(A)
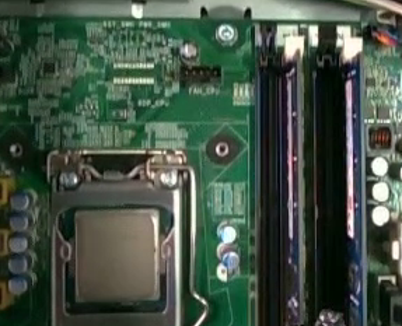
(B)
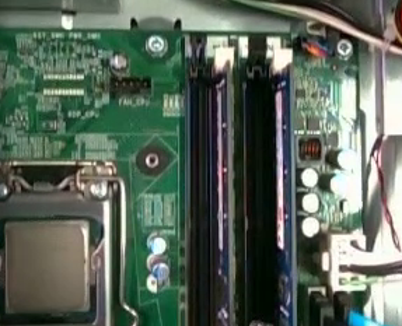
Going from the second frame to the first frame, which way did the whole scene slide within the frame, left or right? right
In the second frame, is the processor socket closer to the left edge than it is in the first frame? yes
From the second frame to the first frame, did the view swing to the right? no
